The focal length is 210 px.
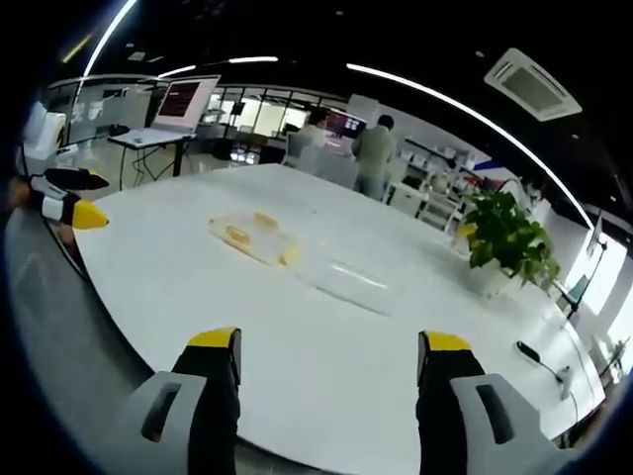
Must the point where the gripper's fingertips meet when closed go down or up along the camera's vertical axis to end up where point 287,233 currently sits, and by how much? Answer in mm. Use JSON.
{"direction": "up", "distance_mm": 75}

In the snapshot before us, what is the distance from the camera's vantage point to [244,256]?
1.169 feet

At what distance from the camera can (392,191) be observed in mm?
2960

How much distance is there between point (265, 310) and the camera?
10.59 inches

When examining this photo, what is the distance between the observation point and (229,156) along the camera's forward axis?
4.38 m

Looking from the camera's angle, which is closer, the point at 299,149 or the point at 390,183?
the point at 299,149

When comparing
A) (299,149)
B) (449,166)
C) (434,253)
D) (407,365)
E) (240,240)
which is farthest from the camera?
(449,166)

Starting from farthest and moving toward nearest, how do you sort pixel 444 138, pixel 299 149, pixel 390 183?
1. pixel 444 138
2. pixel 390 183
3. pixel 299 149

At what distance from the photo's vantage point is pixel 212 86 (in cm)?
53.4

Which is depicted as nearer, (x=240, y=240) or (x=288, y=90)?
(x=240, y=240)

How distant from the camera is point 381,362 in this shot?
0.24 metres

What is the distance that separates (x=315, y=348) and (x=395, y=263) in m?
0.35

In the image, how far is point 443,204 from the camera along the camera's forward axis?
8.885 feet

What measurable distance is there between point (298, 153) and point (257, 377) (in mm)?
2479

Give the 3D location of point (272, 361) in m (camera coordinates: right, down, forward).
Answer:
(-0.059, 0.136, 0.204)

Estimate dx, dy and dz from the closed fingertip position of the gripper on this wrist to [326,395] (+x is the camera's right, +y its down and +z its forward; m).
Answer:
(-0.009, 0.112, 0.056)

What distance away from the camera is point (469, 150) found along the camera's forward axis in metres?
4.51

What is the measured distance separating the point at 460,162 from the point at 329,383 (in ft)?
21.03

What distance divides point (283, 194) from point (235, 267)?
46.2 cm

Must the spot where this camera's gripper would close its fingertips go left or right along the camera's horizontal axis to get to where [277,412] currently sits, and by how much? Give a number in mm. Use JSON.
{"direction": "left", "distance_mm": 57}

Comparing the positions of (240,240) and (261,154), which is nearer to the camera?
(240,240)

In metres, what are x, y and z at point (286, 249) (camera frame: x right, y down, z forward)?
(-0.075, 0.017, 0.409)

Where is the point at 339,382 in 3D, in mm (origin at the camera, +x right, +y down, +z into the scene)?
(18, 163, 203)

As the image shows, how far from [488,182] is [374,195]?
3043mm

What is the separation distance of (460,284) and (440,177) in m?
4.14

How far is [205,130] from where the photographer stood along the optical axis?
161.20 inches

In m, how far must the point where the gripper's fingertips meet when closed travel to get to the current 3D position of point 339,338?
0.16
